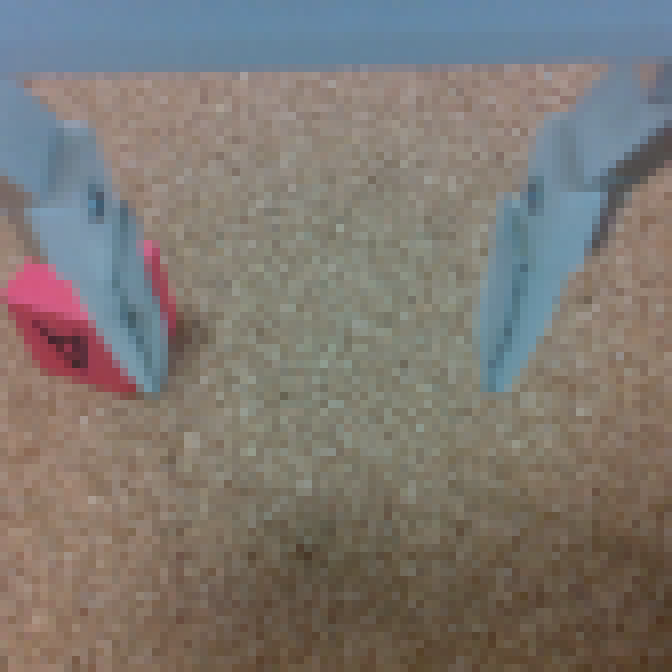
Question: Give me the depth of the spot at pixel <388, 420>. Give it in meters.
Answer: It's about 0.259 m away.

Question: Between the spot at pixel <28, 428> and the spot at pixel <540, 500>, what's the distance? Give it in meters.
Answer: They're about 0.156 m apart.

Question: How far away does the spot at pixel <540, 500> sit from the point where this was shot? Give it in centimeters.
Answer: Roughly 24.1 cm from the viewpoint.

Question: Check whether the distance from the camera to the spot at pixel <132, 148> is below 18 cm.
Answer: nope

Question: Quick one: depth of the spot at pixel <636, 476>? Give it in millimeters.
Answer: Somewhere near 245 mm.

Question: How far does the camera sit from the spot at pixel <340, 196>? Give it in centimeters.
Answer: 32.4 cm, roughly.

